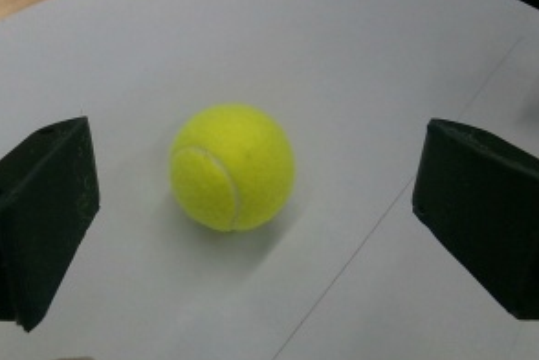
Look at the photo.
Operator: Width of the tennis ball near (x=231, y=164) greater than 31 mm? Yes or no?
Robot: Yes
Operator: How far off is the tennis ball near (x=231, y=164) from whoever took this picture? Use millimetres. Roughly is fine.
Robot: 182 mm
